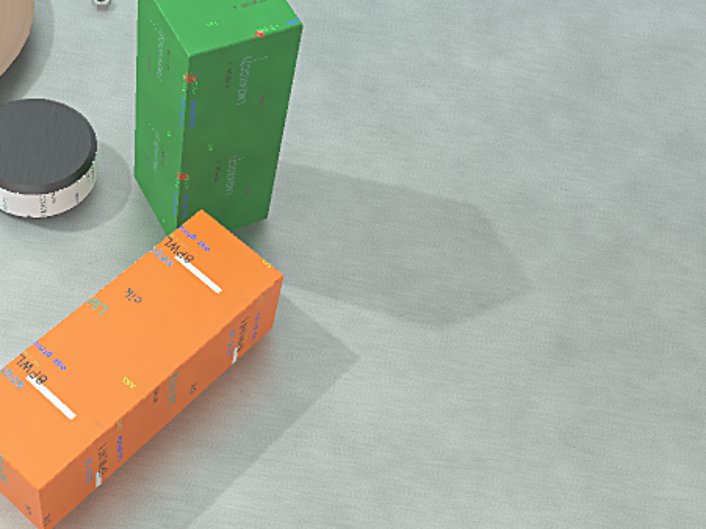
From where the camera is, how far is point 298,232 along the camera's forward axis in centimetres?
80.8

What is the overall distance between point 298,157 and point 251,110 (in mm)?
152

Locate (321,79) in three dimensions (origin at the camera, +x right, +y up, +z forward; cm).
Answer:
(-2.5, 14.5, 89.5)

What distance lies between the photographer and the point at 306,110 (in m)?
0.874

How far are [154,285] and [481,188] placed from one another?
0.936ft

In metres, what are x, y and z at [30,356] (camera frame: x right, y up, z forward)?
(-0.185, -0.052, 0.646)

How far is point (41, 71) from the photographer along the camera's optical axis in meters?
0.851

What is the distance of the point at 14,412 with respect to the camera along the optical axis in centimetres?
62.5

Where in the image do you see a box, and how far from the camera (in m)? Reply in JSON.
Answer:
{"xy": [212, 88], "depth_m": 0.660}

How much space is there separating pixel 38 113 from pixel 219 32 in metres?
0.204

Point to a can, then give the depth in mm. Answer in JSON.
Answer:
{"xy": [35, 157], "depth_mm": 762}

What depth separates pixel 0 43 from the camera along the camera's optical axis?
84.0cm

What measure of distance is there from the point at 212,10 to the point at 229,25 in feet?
0.050

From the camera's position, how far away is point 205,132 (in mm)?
690

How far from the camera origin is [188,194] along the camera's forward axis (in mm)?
735

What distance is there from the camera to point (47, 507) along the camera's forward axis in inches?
24.78
